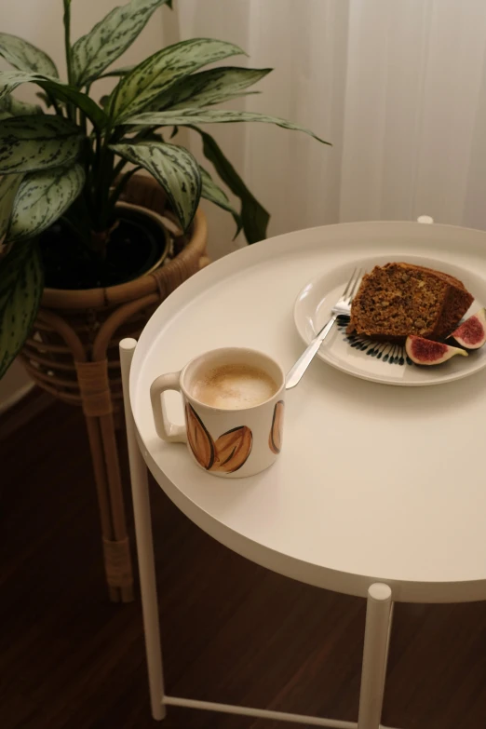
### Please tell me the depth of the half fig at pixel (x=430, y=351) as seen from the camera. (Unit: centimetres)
Maybe 108.0 centimetres.

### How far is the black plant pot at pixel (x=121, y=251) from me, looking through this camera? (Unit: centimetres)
It's 139.1 centimetres away.

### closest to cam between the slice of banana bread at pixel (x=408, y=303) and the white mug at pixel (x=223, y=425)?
The white mug is in front.

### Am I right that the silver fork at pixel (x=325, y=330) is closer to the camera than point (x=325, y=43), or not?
yes

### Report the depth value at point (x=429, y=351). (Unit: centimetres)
It's 108.1 centimetres away.

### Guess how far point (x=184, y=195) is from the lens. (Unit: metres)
1.136 metres from the camera.

